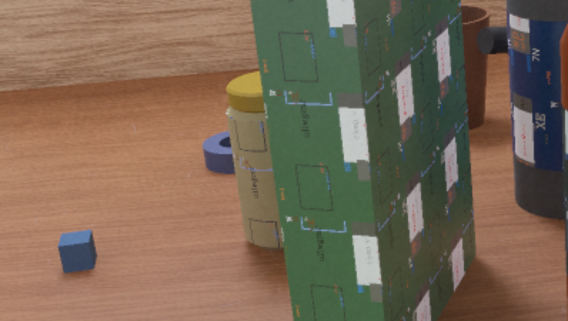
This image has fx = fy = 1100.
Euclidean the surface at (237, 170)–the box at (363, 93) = 265 mm
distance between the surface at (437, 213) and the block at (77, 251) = 289 mm
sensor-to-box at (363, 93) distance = 570 mm
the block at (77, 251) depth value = 838 mm
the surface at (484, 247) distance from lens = 796 mm
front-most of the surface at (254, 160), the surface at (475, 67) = the surface at (254, 160)
